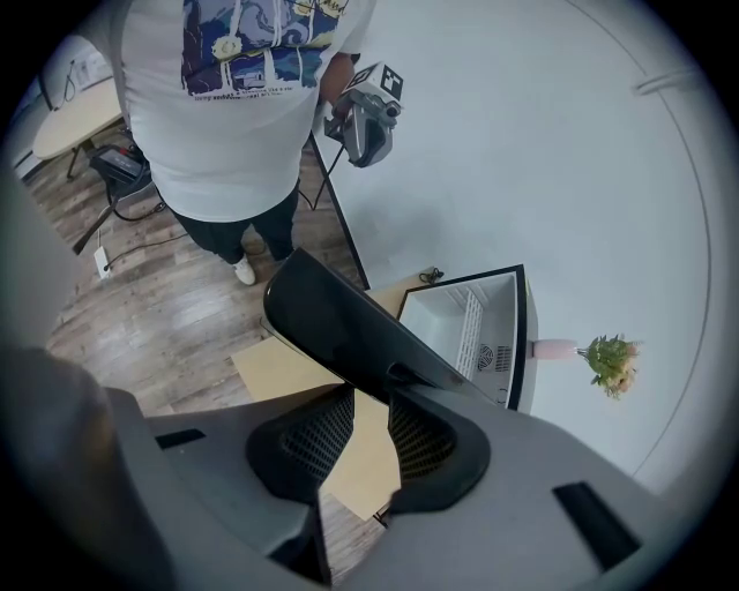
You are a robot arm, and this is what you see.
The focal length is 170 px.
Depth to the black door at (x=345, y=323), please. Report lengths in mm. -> About 98 millimetres from the camera.
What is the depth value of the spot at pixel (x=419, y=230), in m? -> Approximately 0.967 metres.
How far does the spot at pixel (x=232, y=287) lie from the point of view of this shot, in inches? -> Estimated at 38.3 inches.
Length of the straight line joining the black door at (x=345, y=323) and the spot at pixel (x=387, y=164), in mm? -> Roughly 1194 millimetres in a straight line.
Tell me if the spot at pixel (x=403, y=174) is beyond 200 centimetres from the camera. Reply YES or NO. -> NO
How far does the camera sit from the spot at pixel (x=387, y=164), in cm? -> About 94.0 centimetres from the camera.
